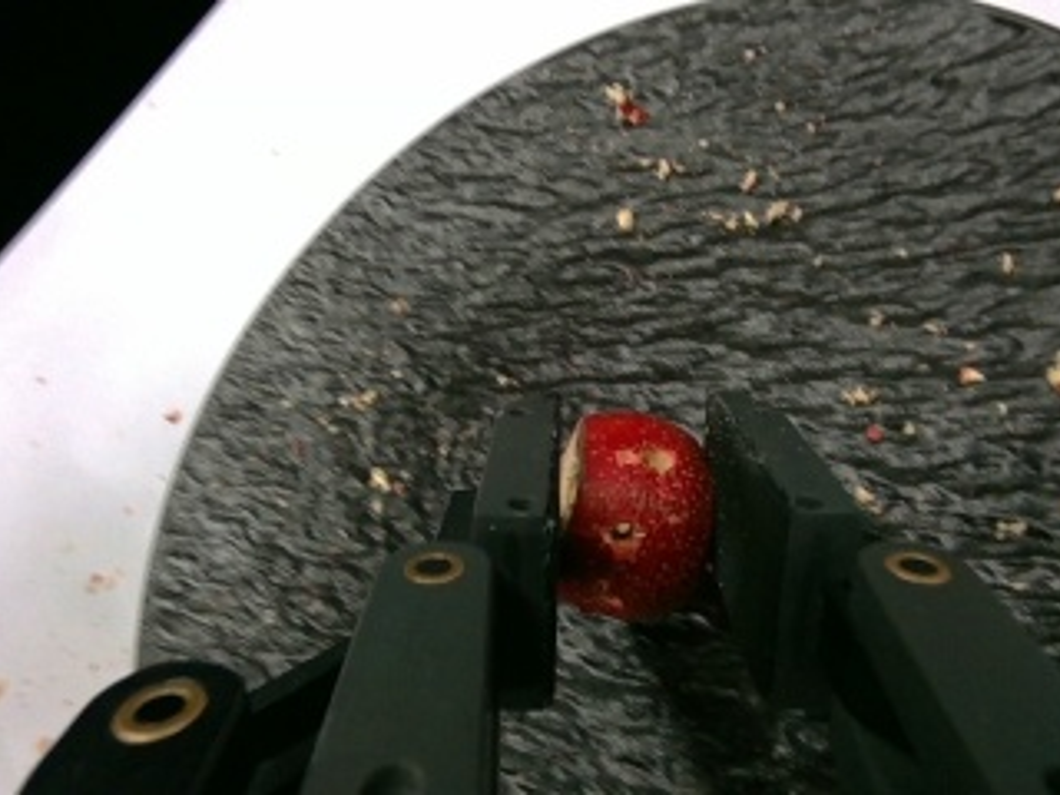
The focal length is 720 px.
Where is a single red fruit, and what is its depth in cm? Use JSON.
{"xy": [637, 511], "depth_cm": 8.8}
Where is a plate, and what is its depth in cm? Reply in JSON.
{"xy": [737, 210], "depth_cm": 14.6}
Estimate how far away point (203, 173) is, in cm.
31.5
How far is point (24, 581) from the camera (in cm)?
23.0
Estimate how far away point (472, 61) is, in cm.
25.0
